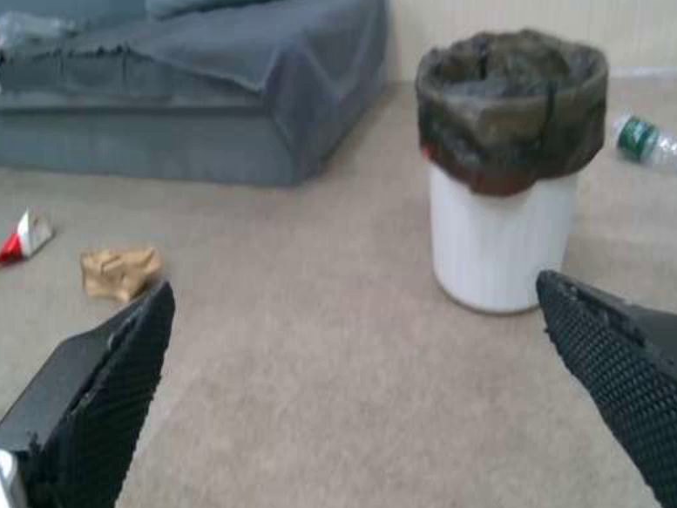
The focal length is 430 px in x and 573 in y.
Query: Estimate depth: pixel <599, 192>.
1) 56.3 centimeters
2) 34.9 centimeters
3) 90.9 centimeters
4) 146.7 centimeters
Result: 3) 90.9 centimeters
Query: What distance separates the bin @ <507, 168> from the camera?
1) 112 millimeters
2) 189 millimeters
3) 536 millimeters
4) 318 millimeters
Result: 3) 536 millimeters
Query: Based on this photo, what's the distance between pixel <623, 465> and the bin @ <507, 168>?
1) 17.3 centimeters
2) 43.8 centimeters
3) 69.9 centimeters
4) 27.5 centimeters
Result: 4) 27.5 centimeters
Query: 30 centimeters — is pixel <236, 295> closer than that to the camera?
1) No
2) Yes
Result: 1) No
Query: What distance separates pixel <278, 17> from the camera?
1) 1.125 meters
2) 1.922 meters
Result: 1) 1.125 meters
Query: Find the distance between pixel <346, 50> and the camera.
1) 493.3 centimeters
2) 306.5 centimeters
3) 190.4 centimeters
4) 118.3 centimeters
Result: 4) 118.3 centimeters
